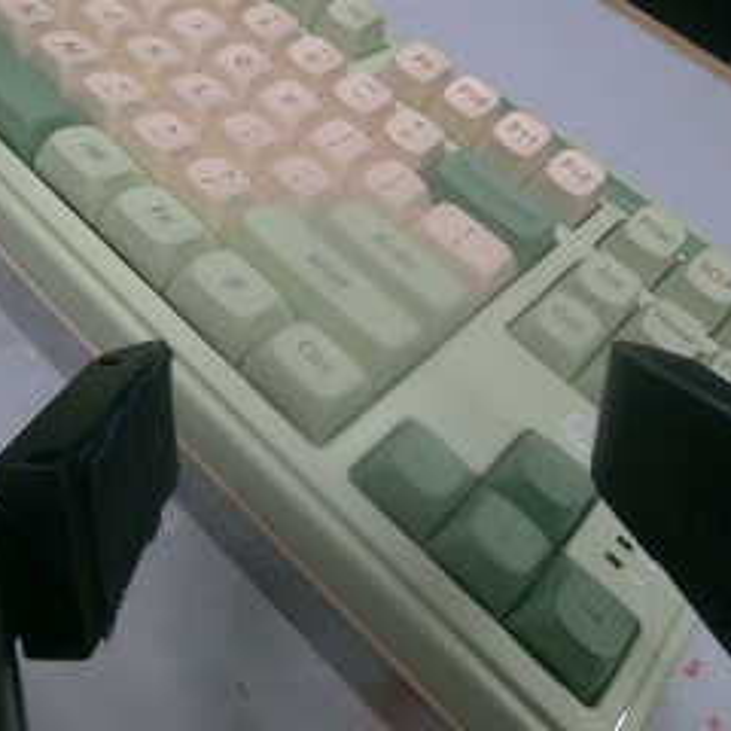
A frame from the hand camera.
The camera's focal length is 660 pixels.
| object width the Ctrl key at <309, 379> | 0.9 inches |
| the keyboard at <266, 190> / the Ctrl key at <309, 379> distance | 2.2 inches |
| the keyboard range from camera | 6.3 inches |
